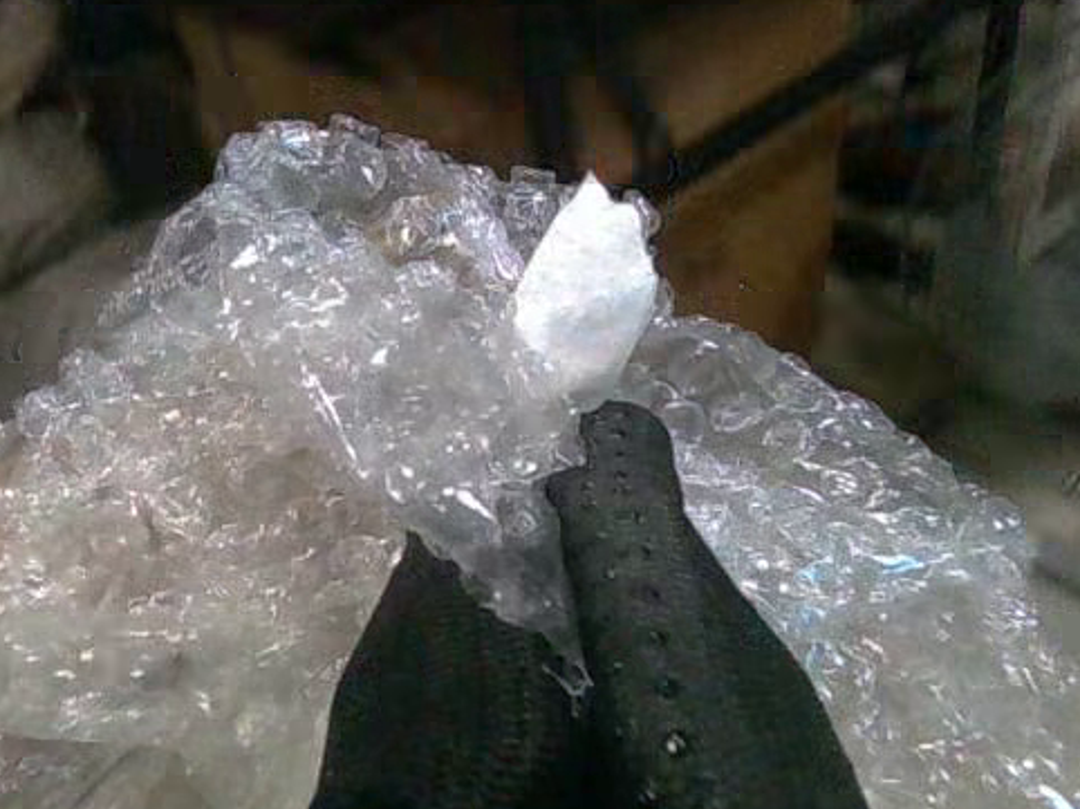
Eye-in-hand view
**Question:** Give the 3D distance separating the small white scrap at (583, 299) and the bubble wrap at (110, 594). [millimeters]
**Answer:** ~65 mm

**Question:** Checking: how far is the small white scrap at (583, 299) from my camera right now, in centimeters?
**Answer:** ~8.3 cm

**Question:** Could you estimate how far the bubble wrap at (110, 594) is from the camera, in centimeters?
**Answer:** ~10.6 cm

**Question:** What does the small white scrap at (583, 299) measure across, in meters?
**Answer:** ~0.012 m

